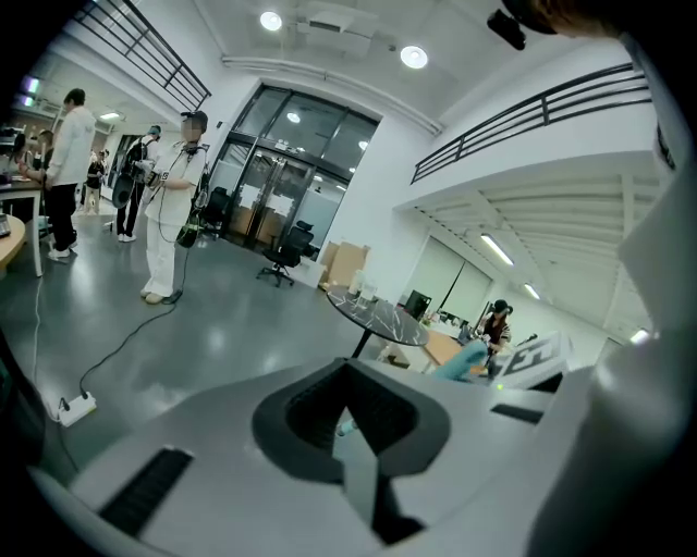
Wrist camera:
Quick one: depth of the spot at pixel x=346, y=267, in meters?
3.772
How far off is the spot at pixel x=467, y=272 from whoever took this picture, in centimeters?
432.7
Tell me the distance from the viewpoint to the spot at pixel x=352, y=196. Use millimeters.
3470
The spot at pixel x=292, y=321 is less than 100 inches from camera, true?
Yes
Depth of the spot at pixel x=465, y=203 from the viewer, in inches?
88.6
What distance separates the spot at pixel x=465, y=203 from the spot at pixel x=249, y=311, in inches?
136.3
